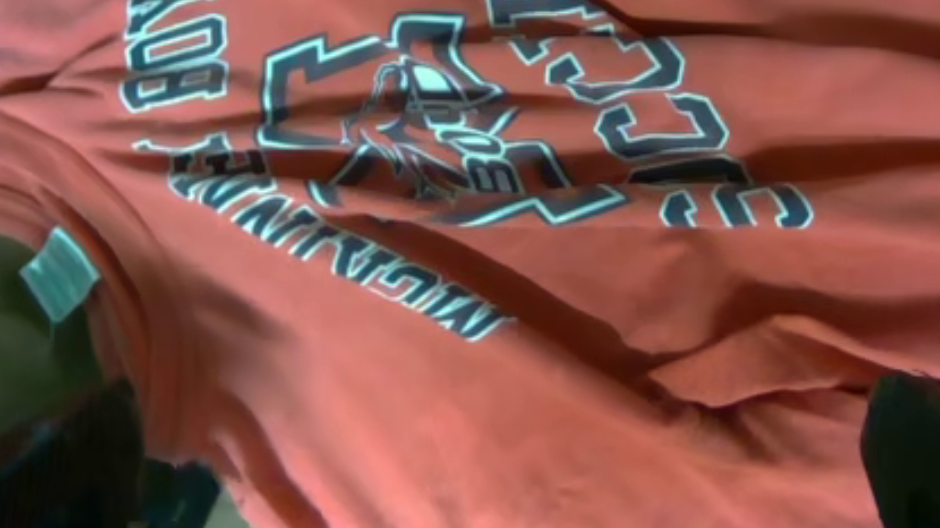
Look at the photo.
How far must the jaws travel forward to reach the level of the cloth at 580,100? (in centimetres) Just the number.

21.2

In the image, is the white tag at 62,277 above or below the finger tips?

Above.

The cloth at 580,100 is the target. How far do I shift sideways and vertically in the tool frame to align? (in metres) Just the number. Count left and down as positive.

(-0.033, 0.030)

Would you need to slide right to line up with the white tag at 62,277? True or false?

False.

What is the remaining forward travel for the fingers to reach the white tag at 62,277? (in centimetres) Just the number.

22.1

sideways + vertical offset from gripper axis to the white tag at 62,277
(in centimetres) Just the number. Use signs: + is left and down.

(20.8, 12.2)

